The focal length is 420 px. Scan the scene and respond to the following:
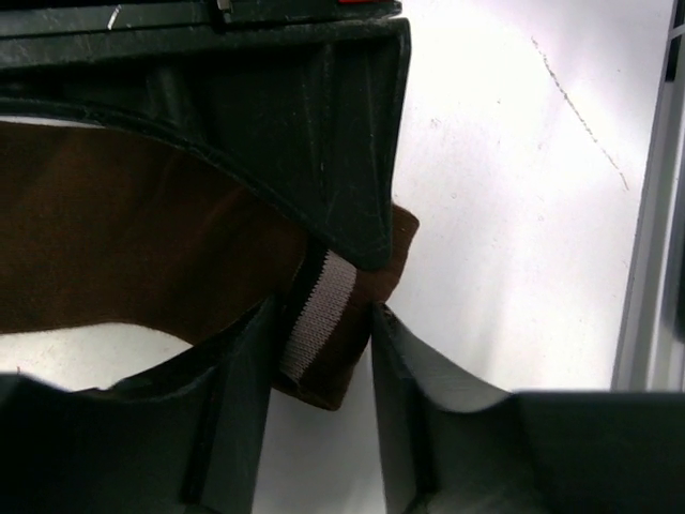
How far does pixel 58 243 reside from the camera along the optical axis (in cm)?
14.8

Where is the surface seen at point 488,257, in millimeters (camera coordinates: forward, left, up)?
(189, -67, 1)

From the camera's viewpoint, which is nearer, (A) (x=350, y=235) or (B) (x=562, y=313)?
(A) (x=350, y=235)

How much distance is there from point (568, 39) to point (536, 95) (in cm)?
5.4

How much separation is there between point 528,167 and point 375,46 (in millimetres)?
129

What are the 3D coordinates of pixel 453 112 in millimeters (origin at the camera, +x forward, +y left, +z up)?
(209, -56, 73)

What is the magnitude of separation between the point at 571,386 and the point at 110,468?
0.19 metres

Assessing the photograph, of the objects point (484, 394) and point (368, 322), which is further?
point (368, 322)

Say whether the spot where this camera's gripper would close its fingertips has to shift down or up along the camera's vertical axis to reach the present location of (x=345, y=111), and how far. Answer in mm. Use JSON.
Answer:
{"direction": "up", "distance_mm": 60}

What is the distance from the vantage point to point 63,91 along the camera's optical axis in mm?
87

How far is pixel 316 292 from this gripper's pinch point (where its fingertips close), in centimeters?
0.8

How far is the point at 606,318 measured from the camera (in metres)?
0.19

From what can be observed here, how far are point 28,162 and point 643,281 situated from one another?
0.28 m

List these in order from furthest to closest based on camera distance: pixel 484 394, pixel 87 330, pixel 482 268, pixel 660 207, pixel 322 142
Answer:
pixel 660 207, pixel 482 268, pixel 87 330, pixel 322 142, pixel 484 394

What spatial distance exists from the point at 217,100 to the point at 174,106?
0.038 feet

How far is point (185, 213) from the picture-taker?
162mm

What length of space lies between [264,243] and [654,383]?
0.18 m

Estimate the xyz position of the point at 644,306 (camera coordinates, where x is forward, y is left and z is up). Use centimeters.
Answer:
(20.2, -14.8, -2.3)

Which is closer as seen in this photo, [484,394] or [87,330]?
[484,394]

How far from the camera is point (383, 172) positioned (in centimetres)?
13.5

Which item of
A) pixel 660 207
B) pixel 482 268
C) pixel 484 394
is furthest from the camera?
pixel 660 207

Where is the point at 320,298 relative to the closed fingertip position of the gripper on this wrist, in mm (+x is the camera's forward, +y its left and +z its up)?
(4, 2, 4)

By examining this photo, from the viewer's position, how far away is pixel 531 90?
0.23m

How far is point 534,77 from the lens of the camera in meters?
0.23

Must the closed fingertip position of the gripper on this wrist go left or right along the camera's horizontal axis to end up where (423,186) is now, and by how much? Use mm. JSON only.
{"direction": "right", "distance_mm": 44}

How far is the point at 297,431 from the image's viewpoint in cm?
15.0

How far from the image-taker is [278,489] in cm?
14.3
